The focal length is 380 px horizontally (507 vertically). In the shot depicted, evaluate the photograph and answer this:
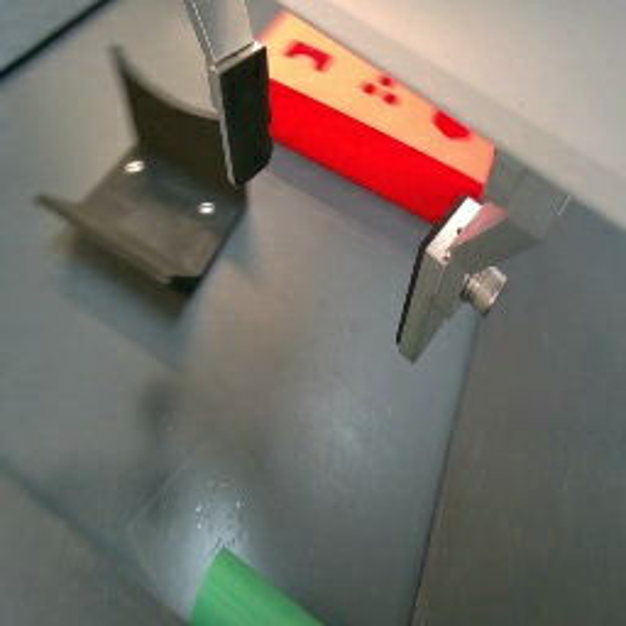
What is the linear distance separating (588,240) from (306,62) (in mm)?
257

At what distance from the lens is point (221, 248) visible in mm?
317

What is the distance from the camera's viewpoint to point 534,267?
11.33 inches

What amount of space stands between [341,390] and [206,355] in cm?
9.8

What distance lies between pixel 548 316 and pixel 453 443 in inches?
3.59

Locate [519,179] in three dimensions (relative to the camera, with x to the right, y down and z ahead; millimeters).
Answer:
(48, -22, 84)

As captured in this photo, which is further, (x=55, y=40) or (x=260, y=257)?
(x=55, y=40)

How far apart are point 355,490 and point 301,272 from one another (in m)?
0.14

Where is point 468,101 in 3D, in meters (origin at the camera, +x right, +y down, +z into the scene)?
(0.030, -0.029, 0.070)

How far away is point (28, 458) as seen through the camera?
0.775 ft

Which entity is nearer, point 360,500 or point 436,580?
point 436,580

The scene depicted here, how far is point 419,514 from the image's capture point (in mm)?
240

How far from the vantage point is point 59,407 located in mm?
251

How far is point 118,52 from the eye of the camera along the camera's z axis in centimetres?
30.3

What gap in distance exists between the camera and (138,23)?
0.45 metres

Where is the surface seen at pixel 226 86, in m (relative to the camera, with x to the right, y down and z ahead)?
(-0.029, -0.063, 0.140)

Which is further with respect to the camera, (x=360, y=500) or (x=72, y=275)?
(x=72, y=275)

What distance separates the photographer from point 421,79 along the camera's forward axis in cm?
7.4

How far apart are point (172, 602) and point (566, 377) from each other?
246mm

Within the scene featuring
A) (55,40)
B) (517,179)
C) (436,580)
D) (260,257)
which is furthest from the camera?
(55,40)

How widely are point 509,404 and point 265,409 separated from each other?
0.16m

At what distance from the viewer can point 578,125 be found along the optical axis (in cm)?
6.0

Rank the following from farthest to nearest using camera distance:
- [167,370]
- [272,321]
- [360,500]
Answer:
1. [272,321]
2. [167,370]
3. [360,500]
